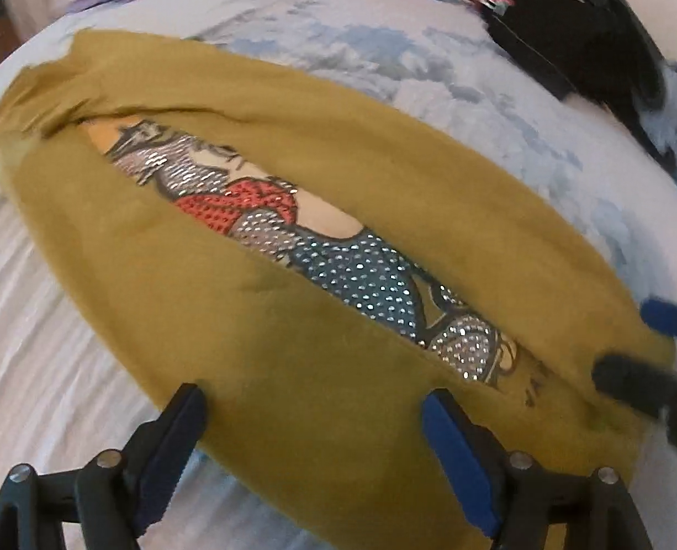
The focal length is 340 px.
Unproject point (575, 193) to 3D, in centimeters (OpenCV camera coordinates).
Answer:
(16.1, -5.8, 18.5)

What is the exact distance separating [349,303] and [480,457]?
0.077m

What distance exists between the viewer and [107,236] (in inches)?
5.30

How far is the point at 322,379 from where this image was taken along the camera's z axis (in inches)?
4.53

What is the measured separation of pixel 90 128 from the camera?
0.173m

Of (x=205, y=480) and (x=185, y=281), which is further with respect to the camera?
(x=185, y=281)

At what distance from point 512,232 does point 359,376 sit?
10.2 cm

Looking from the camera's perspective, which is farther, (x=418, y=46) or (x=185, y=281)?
(x=418, y=46)

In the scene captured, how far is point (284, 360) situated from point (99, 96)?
0.231 m

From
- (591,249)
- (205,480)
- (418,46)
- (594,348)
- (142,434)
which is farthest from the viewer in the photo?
(418,46)

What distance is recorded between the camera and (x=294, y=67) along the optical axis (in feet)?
0.703

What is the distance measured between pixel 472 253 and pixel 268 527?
139 mm

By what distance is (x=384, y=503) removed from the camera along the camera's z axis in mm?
99

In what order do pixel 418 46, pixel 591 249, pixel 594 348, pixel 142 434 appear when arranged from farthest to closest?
pixel 418 46 → pixel 591 249 → pixel 594 348 → pixel 142 434

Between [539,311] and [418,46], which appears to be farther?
[418,46]

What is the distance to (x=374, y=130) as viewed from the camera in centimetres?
16.9

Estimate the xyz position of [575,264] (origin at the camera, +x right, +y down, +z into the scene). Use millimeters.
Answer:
(125, -8, 147)

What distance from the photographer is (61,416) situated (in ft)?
0.334

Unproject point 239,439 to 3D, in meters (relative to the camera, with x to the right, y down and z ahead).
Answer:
(-0.034, 0.057, 0.106)

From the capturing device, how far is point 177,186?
15.4cm

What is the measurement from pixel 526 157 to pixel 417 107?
7.9 cm

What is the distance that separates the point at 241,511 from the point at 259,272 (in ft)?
0.303

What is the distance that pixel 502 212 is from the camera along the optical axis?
15.5 cm
